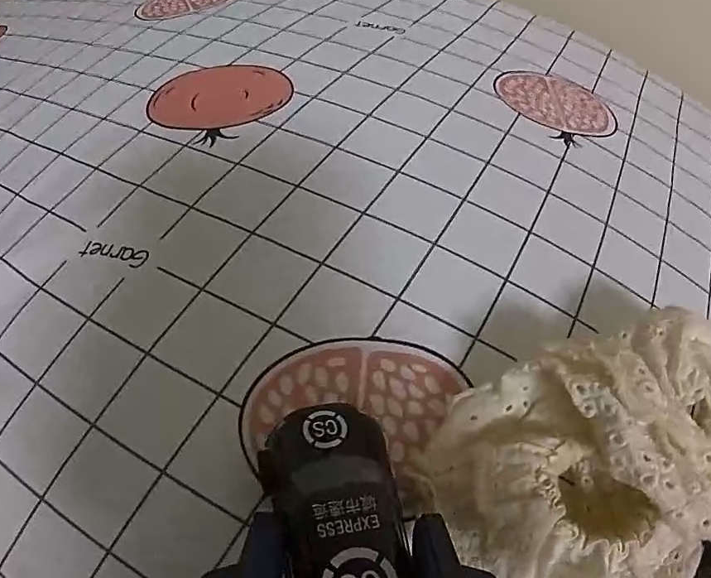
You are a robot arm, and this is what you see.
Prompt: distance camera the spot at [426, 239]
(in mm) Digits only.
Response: 188

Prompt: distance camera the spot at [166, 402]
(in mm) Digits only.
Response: 145

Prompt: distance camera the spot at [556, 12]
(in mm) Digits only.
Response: 328

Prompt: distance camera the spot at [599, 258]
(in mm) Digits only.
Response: 192

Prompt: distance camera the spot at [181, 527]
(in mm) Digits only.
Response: 124

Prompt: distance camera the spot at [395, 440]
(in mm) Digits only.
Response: 143

